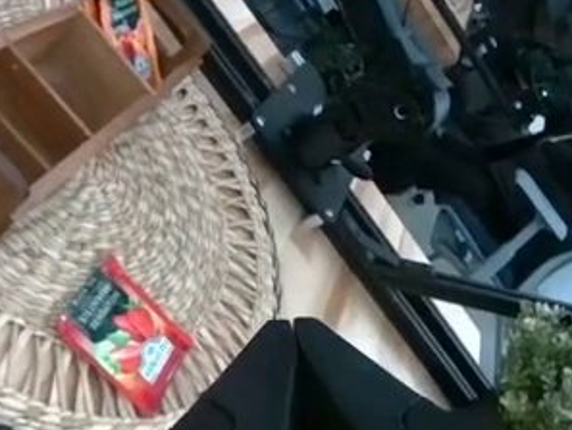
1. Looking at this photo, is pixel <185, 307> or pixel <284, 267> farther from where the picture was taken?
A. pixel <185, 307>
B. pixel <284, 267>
B
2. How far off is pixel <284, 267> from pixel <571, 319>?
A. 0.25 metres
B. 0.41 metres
A
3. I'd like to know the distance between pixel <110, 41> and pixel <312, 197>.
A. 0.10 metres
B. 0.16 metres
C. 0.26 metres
C
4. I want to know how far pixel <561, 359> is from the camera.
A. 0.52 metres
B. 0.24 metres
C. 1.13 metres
A
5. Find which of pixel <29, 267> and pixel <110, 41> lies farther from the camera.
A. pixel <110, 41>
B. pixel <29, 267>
A
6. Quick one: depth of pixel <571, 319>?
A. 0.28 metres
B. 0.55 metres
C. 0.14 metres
B
